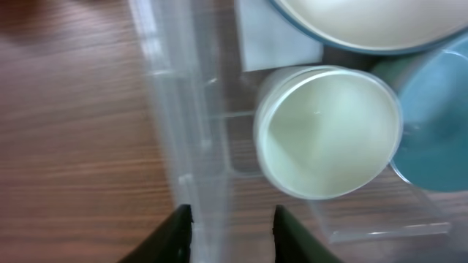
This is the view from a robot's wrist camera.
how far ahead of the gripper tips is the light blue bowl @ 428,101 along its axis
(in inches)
5.6 inches or so.
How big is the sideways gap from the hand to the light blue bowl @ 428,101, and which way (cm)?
About 18.4 centimeters to the right, I think.
